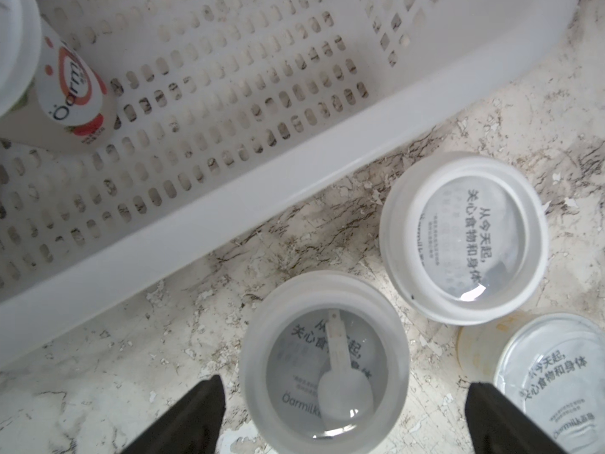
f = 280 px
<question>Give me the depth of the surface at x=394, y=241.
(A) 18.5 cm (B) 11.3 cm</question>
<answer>(B) 11.3 cm</answer>
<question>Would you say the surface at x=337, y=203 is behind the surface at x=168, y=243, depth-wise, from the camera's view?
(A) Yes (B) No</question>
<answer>(A) Yes</answer>
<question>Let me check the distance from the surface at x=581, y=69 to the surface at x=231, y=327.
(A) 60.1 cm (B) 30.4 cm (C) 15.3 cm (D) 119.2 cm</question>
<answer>(B) 30.4 cm</answer>
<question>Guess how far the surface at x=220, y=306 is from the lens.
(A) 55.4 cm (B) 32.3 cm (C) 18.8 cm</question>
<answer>(C) 18.8 cm</answer>
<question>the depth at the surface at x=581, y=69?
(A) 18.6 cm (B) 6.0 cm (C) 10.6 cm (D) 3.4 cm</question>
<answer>(A) 18.6 cm</answer>
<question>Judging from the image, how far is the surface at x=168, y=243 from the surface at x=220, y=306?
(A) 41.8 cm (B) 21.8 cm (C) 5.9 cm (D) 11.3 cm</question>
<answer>(D) 11.3 cm</answer>
